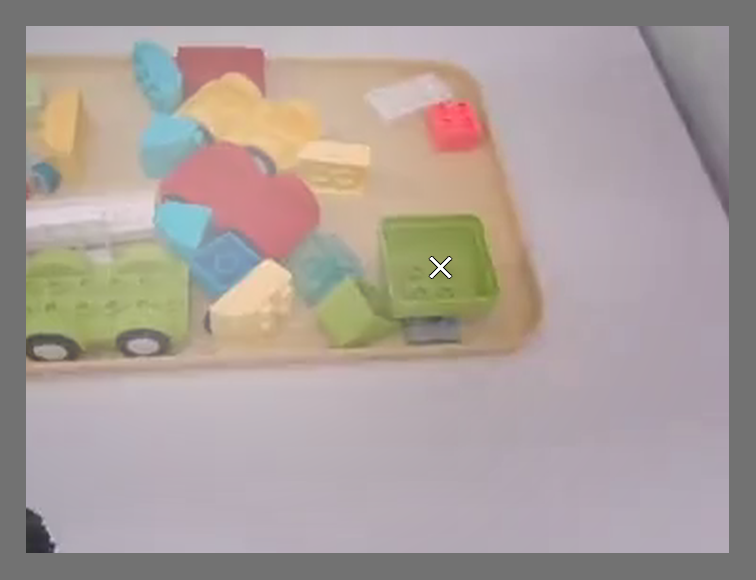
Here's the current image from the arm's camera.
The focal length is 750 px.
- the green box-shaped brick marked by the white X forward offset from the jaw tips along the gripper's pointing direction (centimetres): 33
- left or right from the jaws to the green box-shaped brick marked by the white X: right
